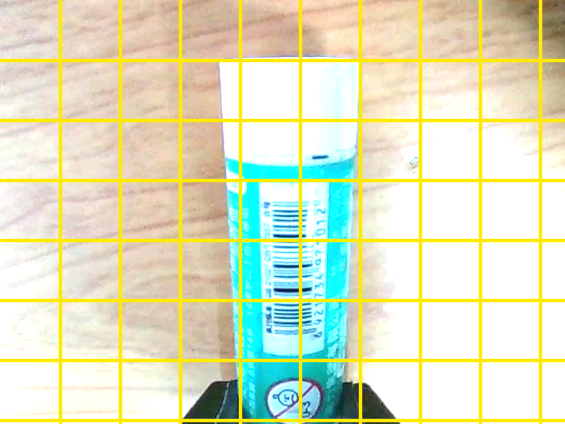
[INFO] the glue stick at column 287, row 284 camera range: 7.1 cm
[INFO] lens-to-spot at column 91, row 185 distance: 8.5 cm
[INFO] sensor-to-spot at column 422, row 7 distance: 7.6 cm
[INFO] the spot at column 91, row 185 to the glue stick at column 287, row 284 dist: 4.0 cm
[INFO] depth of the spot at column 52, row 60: 7.8 cm
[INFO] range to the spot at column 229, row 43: 7.7 cm
